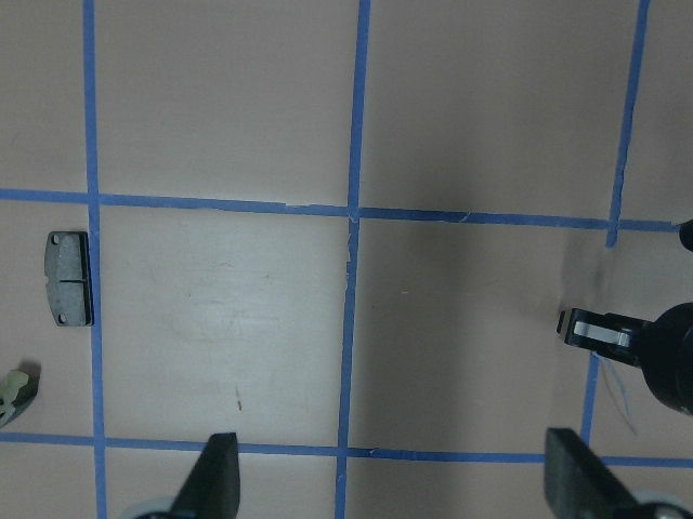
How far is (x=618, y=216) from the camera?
467 mm

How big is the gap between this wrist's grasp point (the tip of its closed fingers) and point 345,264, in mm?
318

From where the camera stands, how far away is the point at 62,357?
0.486 m

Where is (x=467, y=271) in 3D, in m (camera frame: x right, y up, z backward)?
(0.111, -0.010, -0.475)

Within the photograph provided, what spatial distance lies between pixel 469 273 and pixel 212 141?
267 millimetres

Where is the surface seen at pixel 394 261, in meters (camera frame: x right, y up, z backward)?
(0.043, 0.000, -0.473)

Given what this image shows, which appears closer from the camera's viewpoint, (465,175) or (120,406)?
(465,175)

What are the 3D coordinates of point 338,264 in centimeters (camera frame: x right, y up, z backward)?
(-1.0, -0.3, -47.3)

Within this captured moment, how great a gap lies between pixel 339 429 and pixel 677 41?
47.5 cm

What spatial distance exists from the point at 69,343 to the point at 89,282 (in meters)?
0.067

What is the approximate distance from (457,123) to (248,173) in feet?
0.640

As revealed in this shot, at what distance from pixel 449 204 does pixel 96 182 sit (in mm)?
325

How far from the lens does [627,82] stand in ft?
1.472

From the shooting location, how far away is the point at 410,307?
1.574 feet

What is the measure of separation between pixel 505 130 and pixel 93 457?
0.510 meters

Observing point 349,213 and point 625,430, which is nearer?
point 349,213

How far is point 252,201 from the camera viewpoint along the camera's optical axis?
18.25 inches

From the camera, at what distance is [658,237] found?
0.470 metres

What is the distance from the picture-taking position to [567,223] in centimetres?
46.8

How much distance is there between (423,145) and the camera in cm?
45.6

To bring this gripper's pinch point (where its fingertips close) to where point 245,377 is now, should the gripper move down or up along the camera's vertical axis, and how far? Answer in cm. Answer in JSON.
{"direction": "down", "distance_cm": 5.6}

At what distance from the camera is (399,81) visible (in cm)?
44.8

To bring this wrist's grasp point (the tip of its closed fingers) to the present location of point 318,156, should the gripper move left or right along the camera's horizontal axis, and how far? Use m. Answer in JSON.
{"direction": "left", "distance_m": 0.040}

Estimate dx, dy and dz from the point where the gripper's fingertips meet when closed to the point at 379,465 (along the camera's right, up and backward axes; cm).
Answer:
(1.8, -14.8, -34.5)
